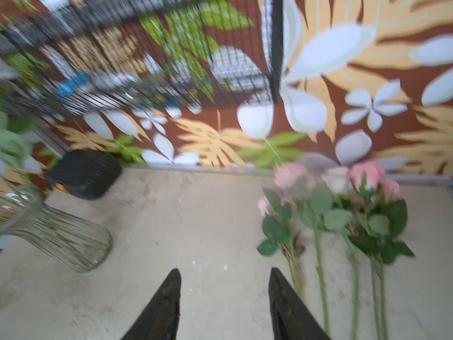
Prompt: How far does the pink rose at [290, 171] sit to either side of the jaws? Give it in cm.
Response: 13.0 centimeters to the right

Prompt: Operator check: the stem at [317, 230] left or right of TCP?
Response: right

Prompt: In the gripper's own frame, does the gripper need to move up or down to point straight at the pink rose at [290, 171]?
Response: down

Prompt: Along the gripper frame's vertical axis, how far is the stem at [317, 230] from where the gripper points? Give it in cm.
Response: 19.2 centimeters down

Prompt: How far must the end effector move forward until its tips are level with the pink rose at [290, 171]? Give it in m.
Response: 0.270 meters

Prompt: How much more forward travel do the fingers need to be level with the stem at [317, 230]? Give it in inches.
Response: 9.3 inches

